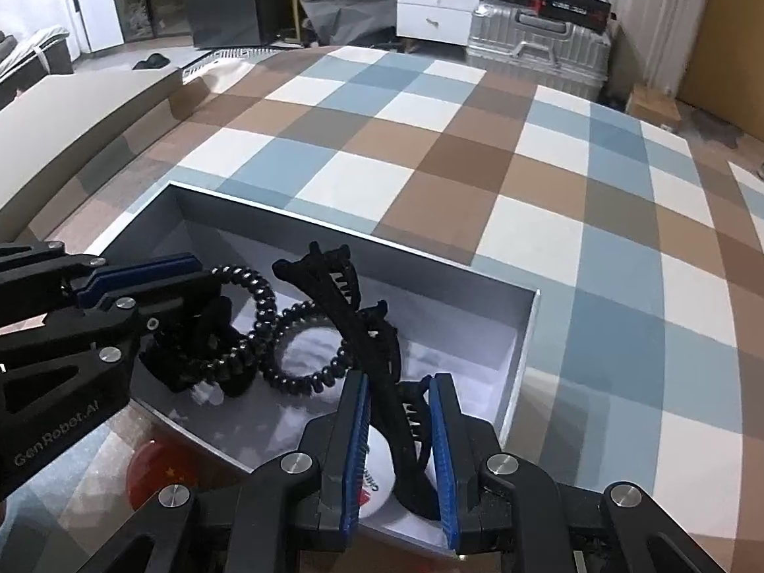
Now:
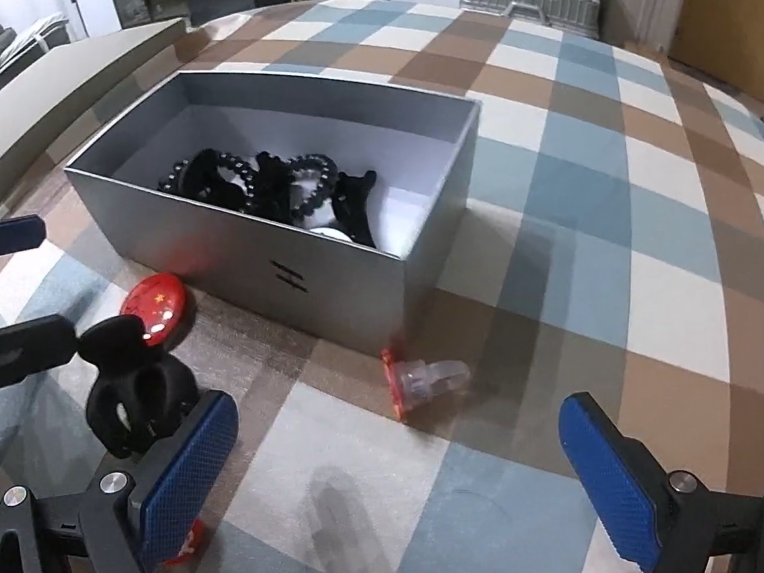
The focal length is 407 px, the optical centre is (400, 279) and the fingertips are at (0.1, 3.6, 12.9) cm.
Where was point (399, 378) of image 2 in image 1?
out of view
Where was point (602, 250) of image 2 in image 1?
[634, 415]
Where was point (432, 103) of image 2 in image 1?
[489, 283]
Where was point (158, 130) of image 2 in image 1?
[153, 248]
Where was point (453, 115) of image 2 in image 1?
[515, 296]
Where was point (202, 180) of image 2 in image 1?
[209, 328]
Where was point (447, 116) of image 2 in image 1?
[507, 296]
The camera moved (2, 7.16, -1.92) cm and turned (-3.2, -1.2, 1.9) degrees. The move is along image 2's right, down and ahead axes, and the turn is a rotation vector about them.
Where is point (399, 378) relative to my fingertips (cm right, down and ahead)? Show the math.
Match in image 1: out of view, so can't triangulate
Estimated depth ≈ 14.0 cm
Right of the camera = (x - centre x) · depth / focal length = (399 - 400) · 14.0 / 407 = 0.0 cm
Down from the camera = (y - centre y) · depth / focal length = (378 - 279) · 14.0 / 407 = 3.4 cm
Offset = (right, down, depth) - fingertips = (0.0, 3.4, 14.0) - (0.1, 3.6, 12.9) = (-0.1, -0.2, 1.1) cm
If I closed now, would that point be between the fingertips? maybe
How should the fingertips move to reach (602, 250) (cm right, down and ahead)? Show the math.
Match in image 1: (634, 415)
Lens distortion: too large to triangulate
Estimated depth ≈ 19.8 cm
Right of the camera ≈ 10.7 cm
Down from the camera ≈ -1.5 cm
Offset = (right, down, depth) - fingertips = (10.7, -1.5, 19.8) - (0.1, 3.6, 12.9) = (10.6, -5.1, 6.9) cm
If I closed now, would that point be between the fingertips? no
